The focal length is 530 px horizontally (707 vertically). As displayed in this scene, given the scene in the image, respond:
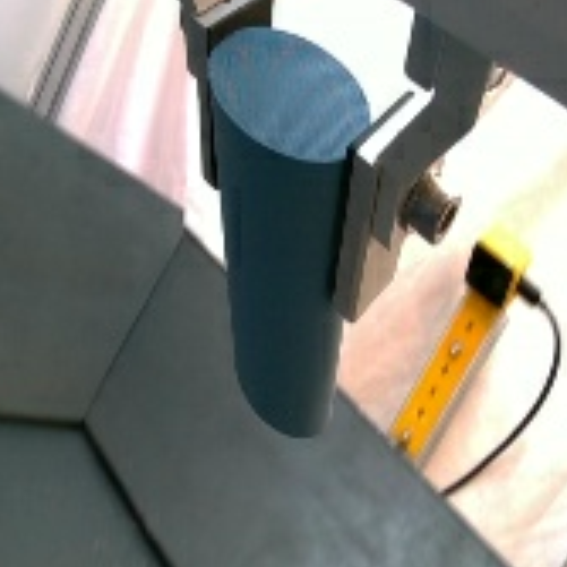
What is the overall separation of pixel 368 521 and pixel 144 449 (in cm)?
19.7

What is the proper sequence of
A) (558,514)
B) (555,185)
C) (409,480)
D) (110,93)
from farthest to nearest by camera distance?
(110,93) > (555,185) > (558,514) > (409,480)

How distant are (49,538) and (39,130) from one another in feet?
0.887

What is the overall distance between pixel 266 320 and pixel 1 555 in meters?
0.268

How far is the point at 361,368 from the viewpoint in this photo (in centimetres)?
59.4

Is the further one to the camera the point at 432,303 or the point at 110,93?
the point at 110,93

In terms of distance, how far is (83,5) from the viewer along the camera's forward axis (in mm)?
924

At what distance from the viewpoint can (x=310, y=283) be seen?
5.30 inches

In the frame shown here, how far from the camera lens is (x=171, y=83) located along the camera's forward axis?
832 mm

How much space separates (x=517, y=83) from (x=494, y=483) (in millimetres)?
309

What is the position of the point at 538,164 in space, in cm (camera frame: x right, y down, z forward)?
(25.5, -8.9, 55.0)

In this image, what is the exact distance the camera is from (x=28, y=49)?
92.6 centimetres

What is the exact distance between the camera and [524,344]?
21.15 inches

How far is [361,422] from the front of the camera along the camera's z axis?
489 millimetres

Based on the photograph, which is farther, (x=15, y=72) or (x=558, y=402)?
(x=15, y=72)

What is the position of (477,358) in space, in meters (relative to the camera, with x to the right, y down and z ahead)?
(0.189, 0.055, 0.525)

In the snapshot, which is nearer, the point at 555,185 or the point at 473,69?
the point at 473,69

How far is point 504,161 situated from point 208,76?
50.5cm

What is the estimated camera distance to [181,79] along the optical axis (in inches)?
32.42

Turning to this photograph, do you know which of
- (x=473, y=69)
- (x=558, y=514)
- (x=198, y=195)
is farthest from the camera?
(x=198, y=195)

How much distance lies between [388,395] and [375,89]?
28.6 cm

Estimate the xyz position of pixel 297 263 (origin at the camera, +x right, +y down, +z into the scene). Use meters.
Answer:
(0.003, -0.004, 0.130)

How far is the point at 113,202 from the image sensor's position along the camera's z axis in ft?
1.772
